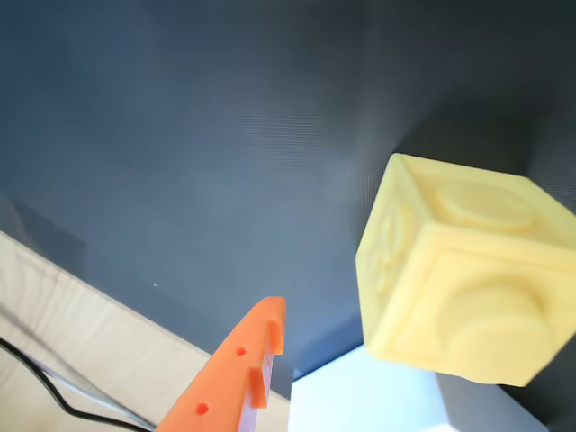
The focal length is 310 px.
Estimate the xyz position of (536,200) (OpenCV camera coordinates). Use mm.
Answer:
(88, -7, 109)

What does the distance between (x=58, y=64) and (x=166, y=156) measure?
5.9 centimetres

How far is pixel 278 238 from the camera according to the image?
0.17 meters

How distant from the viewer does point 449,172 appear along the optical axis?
12.0 centimetres

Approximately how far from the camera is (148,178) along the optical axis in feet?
0.53

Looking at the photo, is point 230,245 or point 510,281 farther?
point 230,245

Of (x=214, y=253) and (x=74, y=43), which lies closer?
(x=74, y=43)

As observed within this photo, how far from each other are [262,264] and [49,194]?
0.13m

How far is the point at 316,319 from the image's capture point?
0.20 metres

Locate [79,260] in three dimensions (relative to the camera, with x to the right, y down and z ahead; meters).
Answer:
(-0.142, 0.028, 0.216)

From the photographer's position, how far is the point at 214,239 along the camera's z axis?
17.7cm

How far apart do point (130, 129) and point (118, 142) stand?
1.1 cm

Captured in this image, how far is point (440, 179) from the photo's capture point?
115 millimetres

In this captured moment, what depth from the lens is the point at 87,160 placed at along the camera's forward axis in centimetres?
16.5

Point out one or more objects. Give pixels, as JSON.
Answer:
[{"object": "block", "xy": [463, 270]}, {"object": "box", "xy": [360, 404]}]

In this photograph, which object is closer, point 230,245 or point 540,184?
point 540,184

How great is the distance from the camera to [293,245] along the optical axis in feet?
0.55

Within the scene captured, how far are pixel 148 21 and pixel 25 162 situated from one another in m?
0.12
